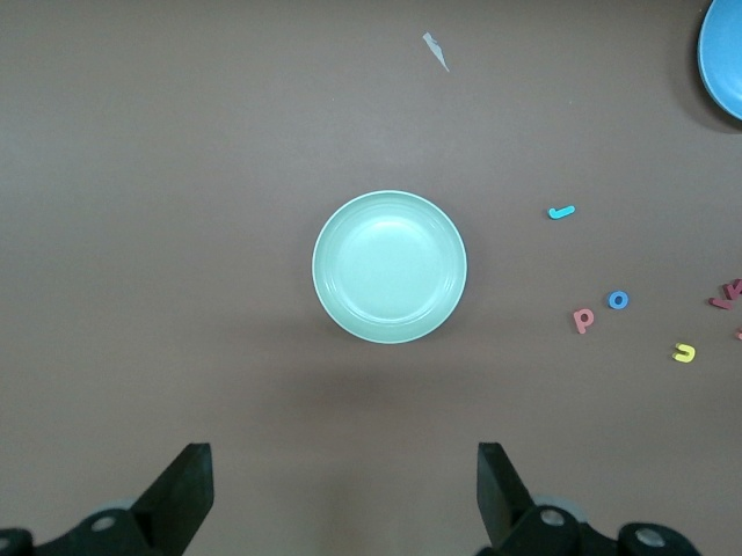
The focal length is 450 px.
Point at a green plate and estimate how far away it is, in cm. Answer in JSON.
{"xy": [390, 255], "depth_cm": 59.3}
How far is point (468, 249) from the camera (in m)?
0.596
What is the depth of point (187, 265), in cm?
60.6
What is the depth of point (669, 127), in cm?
56.9
